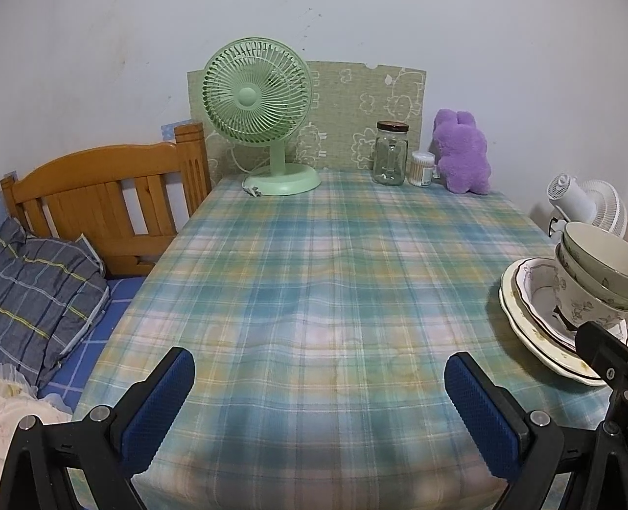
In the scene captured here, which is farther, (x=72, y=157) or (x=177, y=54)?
(x=72, y=157)

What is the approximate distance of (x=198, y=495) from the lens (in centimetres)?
15.6

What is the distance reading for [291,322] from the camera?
1.030 feet

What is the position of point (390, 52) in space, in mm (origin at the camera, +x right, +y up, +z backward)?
(182, 492, -590)

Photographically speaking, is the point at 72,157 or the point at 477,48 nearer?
the point at 477,48

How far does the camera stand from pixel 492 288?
353 mm

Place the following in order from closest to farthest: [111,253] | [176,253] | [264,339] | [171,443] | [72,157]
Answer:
[171,443] → [264,339] → [176,253] → [72,157] → [111,253]

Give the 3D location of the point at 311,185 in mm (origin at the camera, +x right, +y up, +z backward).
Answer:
(-5, 150, -638)

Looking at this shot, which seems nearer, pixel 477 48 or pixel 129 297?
pixel 477 48

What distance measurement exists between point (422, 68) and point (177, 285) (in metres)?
0.714

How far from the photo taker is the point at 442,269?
0.391 m

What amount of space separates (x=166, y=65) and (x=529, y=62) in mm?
981

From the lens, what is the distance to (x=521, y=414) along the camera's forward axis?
6.1cm

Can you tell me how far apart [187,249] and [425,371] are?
0.371m

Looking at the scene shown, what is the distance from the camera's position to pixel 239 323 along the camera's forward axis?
310 mm

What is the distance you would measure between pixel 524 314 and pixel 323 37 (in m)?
0.689

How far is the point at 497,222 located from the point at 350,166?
399 mm

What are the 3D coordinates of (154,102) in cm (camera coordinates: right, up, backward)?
(-42.5, 41.1, -64.6)

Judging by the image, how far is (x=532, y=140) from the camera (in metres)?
0.675

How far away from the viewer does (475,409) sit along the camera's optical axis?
0.078m

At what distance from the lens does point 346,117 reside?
689 mm

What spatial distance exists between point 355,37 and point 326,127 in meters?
0.247

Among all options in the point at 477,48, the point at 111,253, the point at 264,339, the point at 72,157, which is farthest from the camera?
the point at 111,253
